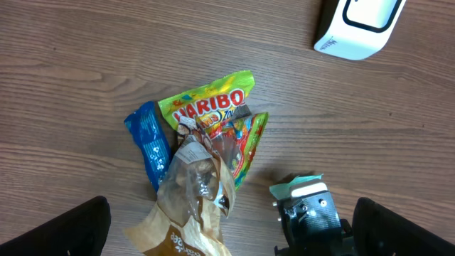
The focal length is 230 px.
[INFO] the brown packet at [179, 230] L/R of the gripper: Left
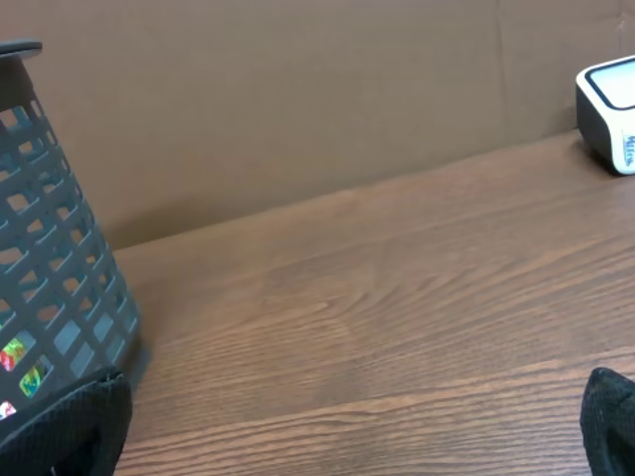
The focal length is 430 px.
[INFO] the grey basket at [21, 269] L/R of the gripper: Left
